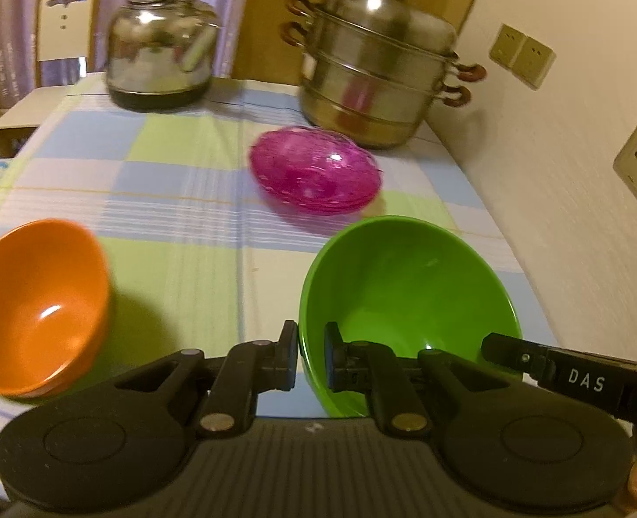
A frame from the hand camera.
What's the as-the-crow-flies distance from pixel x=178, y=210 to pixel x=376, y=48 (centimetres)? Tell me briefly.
The Euclidean distance from pixel x=178, y=210 to pixel x=376, y=48 measures 37.8 cm.
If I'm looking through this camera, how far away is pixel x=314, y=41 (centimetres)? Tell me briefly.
The photo places pixel x=314, y=41 at a depth of 47.7 cm.
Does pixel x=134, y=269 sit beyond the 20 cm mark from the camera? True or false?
true
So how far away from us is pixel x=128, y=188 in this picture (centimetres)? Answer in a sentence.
Seen from the camera, pixel x=128, y=188 lies at a depth of 37.5 cm.
